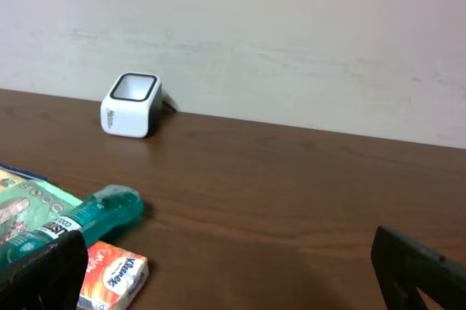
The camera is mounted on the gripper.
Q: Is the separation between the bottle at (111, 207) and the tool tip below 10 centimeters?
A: no
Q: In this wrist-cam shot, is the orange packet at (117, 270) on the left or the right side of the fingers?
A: left
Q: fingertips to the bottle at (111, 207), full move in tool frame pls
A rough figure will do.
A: left: 12 centimeters; down: 10 centimeters; forward: 17 centimeters
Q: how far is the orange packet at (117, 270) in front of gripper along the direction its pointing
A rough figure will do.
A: about 10 centimeters
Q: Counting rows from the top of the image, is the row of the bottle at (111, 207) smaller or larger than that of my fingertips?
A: smaller
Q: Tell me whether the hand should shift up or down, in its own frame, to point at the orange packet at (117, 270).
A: down
